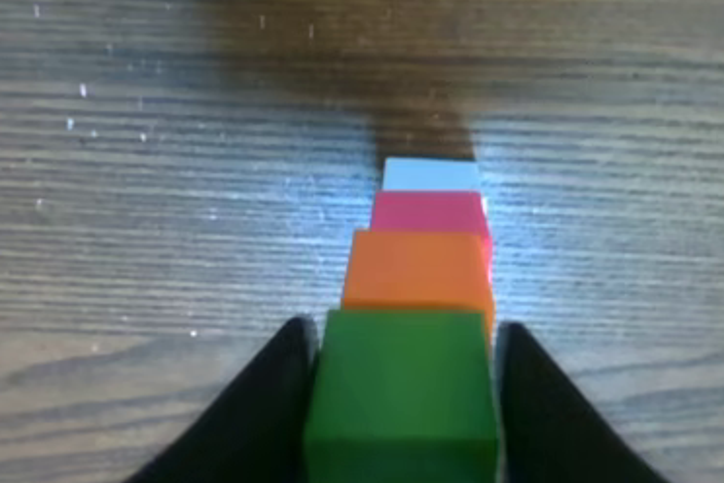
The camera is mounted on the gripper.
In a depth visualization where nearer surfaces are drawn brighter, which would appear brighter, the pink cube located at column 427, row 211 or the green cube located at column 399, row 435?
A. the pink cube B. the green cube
B. the green cube
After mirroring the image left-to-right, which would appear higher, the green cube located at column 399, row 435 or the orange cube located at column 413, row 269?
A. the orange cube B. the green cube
A. the orange cube
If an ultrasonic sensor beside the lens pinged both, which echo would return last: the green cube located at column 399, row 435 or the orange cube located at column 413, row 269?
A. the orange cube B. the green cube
A. the orange cube
